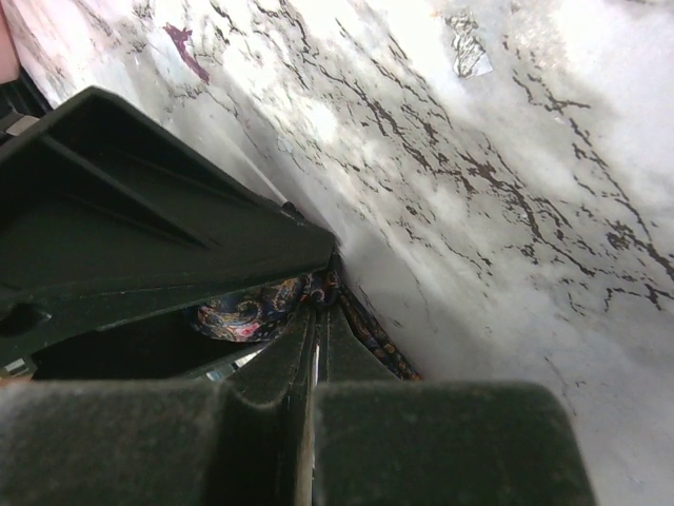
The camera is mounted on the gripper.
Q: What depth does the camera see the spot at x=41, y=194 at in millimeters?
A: That's 102 mm.
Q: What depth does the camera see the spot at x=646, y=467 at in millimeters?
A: That's 88 mm.
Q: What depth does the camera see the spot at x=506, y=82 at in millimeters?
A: That's 72 mm.
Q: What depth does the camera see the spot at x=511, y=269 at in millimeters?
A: That's 89 mm.
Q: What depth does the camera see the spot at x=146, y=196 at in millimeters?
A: That's 114 mm.
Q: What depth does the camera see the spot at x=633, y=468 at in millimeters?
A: That's 91 mm.
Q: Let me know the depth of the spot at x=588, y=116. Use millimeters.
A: Roughly 65 mm.
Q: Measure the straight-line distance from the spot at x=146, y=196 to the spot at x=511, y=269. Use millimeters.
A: Best guess: 96 mm.
